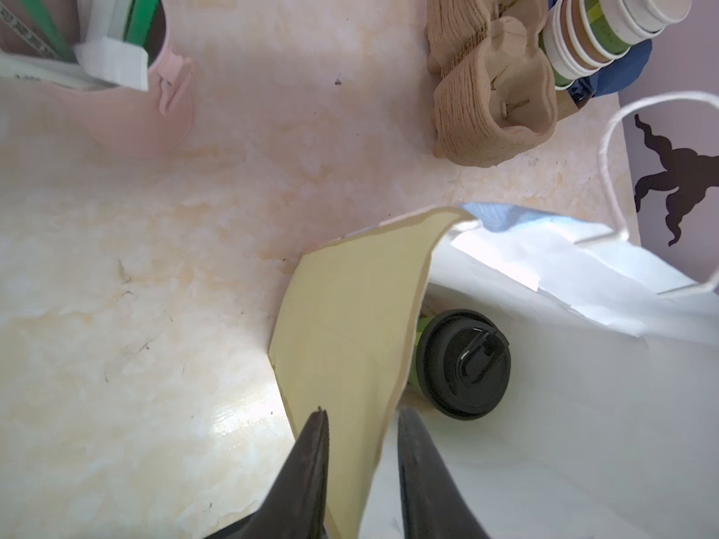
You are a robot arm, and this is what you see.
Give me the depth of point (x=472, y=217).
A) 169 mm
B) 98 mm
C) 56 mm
B
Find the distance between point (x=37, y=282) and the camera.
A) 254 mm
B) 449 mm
A
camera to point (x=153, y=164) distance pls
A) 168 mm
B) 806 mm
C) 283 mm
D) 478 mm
C
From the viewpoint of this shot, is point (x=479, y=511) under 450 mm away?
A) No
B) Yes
B
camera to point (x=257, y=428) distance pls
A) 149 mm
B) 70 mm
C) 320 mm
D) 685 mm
C
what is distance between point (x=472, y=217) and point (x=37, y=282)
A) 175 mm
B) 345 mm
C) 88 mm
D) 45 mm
B
